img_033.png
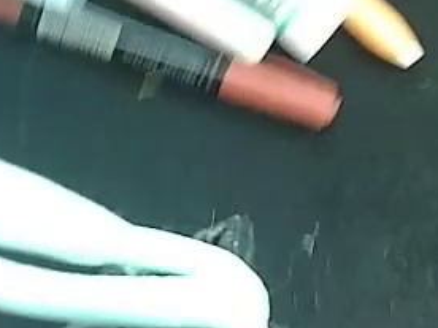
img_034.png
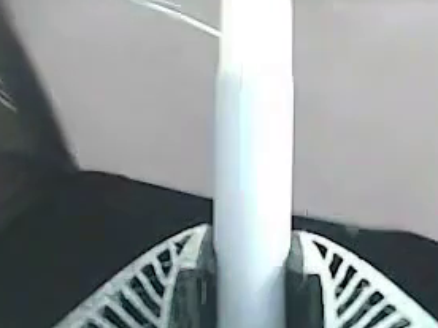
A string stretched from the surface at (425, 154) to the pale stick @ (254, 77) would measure 40.1 cm.
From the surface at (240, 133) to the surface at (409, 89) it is 36.6 cm.
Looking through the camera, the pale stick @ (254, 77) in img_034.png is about 13.7 cm away.
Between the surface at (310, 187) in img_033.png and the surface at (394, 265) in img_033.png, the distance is 4.2 cm.
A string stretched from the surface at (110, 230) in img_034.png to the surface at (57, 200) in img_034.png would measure 9.8 cm.
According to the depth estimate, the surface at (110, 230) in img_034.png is 70.1 cm from the camera.
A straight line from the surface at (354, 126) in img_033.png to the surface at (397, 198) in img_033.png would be 3.1 cm long.
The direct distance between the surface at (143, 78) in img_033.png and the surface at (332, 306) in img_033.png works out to 11.0 cm.
